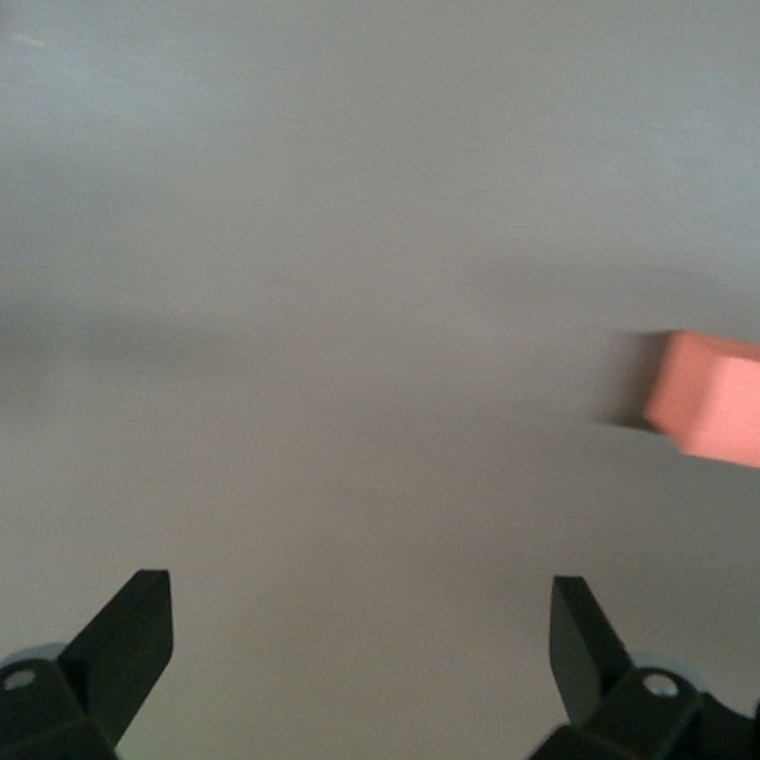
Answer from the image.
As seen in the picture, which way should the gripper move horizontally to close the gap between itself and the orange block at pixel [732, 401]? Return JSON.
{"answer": "right"}
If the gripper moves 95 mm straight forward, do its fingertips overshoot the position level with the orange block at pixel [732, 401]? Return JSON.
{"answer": false}
